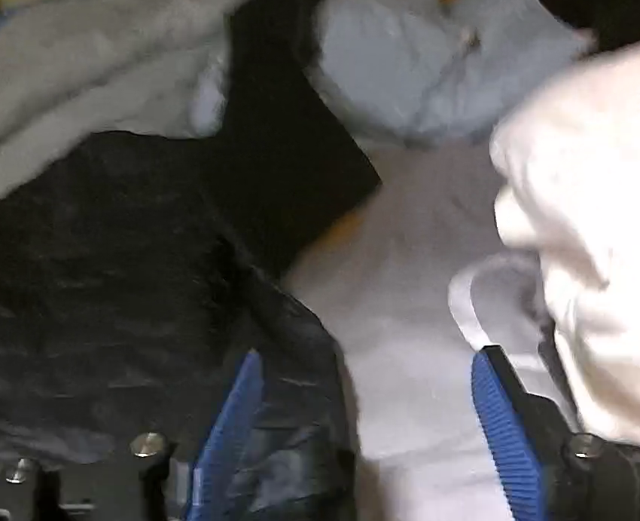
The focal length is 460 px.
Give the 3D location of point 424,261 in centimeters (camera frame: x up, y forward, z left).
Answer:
(-0.1, 31.5, -7.2)

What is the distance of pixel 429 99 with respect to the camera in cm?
52.9

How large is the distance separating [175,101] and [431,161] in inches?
14.56

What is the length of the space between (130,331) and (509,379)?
0.818 feet

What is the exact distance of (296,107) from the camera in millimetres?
501

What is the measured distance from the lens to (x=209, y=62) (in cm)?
58.5

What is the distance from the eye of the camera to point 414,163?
1.507 feet

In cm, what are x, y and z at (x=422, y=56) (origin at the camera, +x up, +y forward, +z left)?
(25.1, 52.4, -12.4)

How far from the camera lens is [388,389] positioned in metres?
0.226

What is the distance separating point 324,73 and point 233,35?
0.434 ft

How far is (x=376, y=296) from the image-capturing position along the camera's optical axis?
11.54 inches

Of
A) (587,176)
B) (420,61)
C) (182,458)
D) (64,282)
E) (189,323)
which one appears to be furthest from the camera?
(420,61)

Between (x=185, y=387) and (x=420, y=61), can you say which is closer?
(x=185, y=387)

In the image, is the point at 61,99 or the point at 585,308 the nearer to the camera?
the point at 585,308

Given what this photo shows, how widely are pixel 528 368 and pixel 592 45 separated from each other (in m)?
0.445

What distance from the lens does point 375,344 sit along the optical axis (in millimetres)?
256

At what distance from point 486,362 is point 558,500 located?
47 mm

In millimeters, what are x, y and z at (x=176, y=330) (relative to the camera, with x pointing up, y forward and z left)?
(-43, 276, 89)

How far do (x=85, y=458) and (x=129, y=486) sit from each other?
17.4 centimetres

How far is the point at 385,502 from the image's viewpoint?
0.567 feet

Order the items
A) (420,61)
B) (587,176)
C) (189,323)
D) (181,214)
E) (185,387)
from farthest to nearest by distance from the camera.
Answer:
(420,61) → (181,214) → (189,323) → (185,387) → (587,176)

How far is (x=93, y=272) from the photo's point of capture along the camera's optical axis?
336 mm

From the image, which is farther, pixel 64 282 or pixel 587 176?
pixel 64 282
